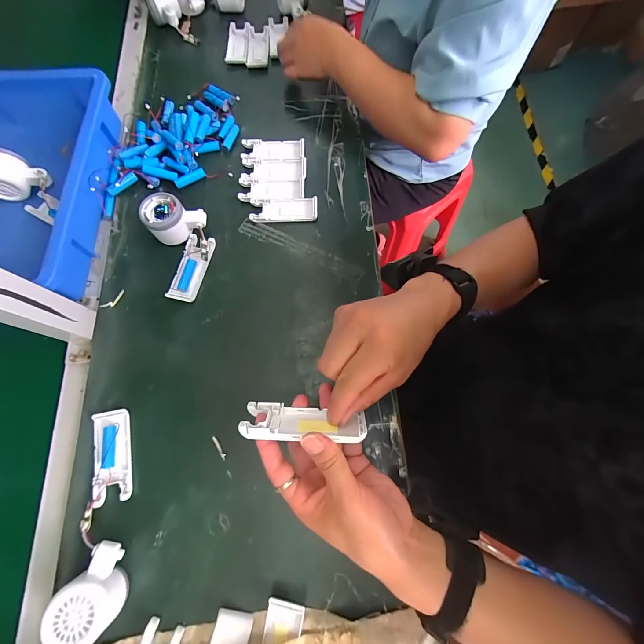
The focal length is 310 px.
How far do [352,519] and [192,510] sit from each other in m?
0.242

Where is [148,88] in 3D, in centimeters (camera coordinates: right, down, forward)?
(-33.6, -45.1, 59.1)

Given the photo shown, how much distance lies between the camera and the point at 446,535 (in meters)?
0.273

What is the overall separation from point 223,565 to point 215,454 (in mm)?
119

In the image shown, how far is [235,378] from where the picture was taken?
0.415m

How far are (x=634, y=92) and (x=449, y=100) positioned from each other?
1554 millimetres

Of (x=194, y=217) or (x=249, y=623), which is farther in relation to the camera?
(x=194, y=217)

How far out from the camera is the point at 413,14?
434mm

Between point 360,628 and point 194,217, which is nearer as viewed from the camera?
point 360,628

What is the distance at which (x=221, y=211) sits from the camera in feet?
1.638

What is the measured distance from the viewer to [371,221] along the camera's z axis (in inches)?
18.95

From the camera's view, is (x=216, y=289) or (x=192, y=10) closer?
(x=216, y=289)

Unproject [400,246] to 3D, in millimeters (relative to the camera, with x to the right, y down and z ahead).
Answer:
(237, -226, 920)

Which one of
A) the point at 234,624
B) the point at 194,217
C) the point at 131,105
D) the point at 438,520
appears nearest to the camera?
the point at 438,520

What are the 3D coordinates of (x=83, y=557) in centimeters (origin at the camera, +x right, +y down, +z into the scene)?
(-26.9, 26.5, 34.5)

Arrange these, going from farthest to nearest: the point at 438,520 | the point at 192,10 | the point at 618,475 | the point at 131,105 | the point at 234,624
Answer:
1. the point at 192,10
2. the point at 131,105
3. the point at 234,624
4. the point at 438,520
5. the point at 618,475

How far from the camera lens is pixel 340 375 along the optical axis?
24.2 centimetres

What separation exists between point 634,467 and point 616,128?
1837 mm

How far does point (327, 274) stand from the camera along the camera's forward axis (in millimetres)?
458

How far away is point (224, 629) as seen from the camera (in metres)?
0.323

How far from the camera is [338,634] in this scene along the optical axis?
1.044ft

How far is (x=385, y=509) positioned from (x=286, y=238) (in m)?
0.380

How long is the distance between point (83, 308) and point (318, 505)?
0.388 m
